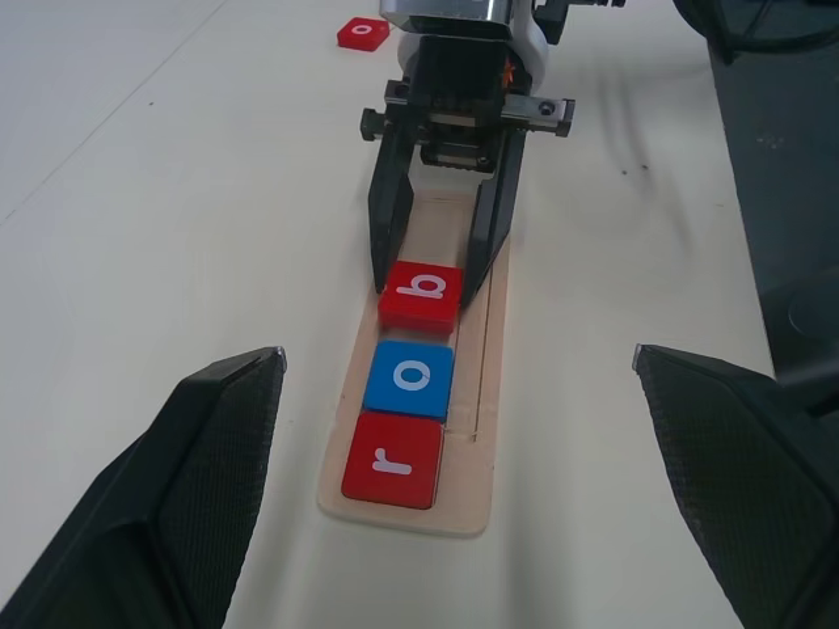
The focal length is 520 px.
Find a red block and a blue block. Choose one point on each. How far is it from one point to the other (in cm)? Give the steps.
Red block: pixel (391, 468), depth: about 19.1 cm
Blue block: pixel (409, 380), depth: about 20.8 cm
Difference across the image: about 3.1 cm
Depth difference = 20.8 - 19.1 = 1.7 cm
Distance = sqrt(difference across the image^2 + depth difference^2) = sqrt(3.1^2 + 1.7^2) = 3.5 cm
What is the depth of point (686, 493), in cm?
8.6
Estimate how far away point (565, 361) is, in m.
0.215
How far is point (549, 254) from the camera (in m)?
0.251
